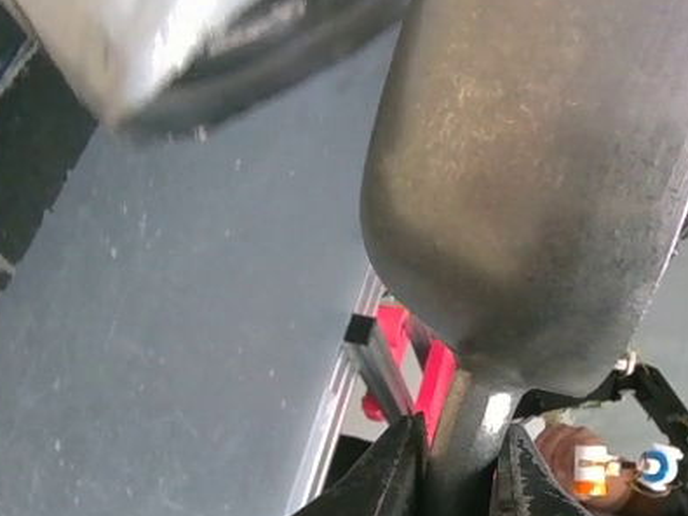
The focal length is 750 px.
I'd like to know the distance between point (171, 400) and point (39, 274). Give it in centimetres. I'd say 13.9 cm.
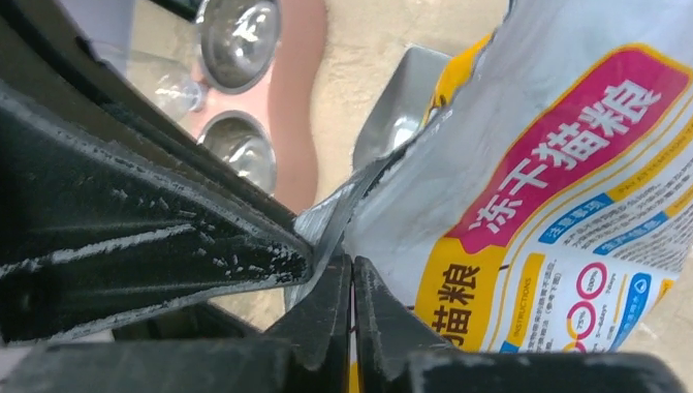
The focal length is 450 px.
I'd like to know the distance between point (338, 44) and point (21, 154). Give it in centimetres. I'd say 41.5 cm.
